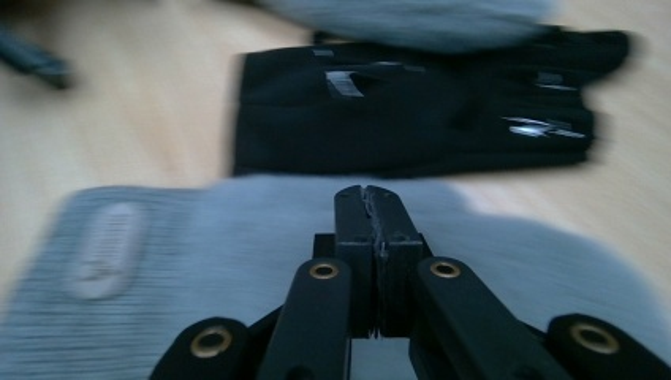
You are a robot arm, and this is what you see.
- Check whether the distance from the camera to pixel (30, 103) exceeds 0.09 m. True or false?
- true
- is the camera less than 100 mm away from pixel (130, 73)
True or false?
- false
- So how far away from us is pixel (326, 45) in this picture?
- 20.8 cm
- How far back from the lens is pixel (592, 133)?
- 17.5 cm
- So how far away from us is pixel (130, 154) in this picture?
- 18.2 cm
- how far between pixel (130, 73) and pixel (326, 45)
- 12.2 cm
